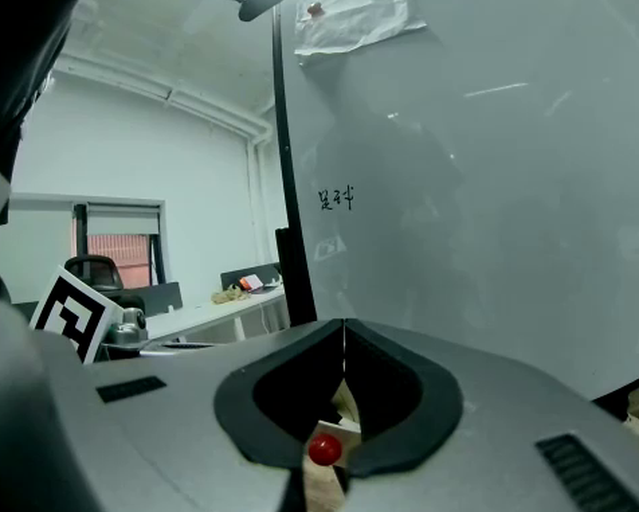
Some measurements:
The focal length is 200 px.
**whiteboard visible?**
yep

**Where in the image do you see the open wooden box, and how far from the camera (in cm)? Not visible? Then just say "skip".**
skip

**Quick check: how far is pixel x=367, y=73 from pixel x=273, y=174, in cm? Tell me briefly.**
About 267.5 cm, straight-line.

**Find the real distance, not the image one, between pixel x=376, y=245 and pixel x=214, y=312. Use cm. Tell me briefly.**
Just about 169.3 cm.

